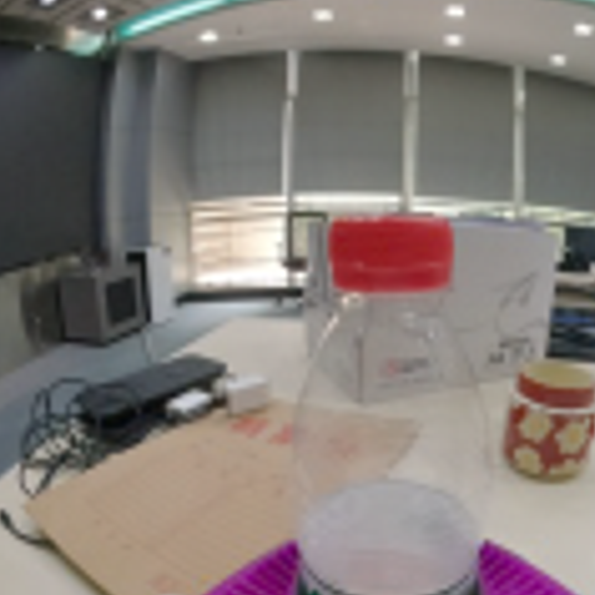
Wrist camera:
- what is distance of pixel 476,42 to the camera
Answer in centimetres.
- 401.1 centimetres.
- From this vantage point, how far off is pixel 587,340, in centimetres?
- 65.5 centimetres.
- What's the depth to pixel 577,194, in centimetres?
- 471.5 centimetres.
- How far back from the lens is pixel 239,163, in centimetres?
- 522.4 centimetres.
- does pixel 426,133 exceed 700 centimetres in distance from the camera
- No.
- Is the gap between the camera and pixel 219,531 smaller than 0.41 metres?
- Yes.
